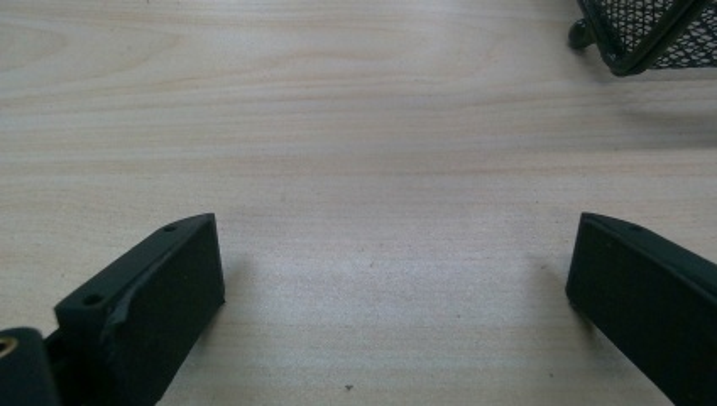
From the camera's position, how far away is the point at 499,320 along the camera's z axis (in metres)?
0.100

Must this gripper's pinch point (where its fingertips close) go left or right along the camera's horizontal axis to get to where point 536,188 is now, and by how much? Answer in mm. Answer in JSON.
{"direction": "right", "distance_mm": 47}

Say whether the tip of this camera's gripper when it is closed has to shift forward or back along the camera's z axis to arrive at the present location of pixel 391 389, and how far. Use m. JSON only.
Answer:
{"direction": "back", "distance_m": 0.020}

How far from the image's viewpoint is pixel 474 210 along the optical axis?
11.4 centimetres

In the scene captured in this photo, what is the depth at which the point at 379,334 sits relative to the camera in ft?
0.326

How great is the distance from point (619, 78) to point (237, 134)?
0.461ft

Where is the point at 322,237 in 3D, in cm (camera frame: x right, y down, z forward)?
(-1.1, 1.0, 11.1)

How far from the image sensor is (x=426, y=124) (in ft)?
0.418

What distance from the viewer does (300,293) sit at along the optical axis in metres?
0.104

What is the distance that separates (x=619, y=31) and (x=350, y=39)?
93 millimetres

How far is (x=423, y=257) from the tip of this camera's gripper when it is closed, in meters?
0.014

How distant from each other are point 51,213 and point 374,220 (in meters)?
0.101

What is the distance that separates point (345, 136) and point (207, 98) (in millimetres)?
53

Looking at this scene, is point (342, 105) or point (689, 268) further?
point (342, 105)

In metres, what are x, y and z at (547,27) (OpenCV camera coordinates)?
(0.076, -0.071, 0.148)

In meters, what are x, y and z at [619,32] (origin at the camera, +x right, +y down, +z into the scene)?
(0.085, -0.056, 0.119)

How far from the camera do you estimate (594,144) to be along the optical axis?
0.123 m

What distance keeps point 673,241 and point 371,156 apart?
0.095 m

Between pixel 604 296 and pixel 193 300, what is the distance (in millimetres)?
86

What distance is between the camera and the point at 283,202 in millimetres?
115

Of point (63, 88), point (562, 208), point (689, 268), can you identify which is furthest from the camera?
point (63, 88)

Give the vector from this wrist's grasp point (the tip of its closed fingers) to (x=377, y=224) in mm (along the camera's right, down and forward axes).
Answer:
(-4, -1, -1)

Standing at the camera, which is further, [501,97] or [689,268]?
[501,97]

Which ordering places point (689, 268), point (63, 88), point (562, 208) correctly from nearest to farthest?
point (689, 268)
point (562, 208)
point (63, 88)

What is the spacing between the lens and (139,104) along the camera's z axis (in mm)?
132

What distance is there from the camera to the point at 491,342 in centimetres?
9.8

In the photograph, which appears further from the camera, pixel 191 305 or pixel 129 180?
pixel 129 180
